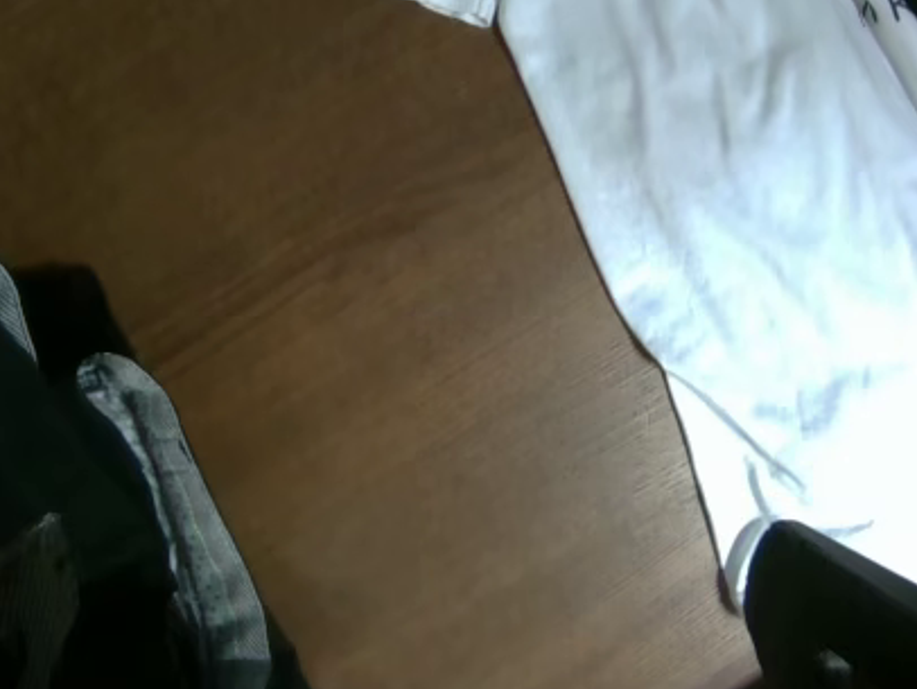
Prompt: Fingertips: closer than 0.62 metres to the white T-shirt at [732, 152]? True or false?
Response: true

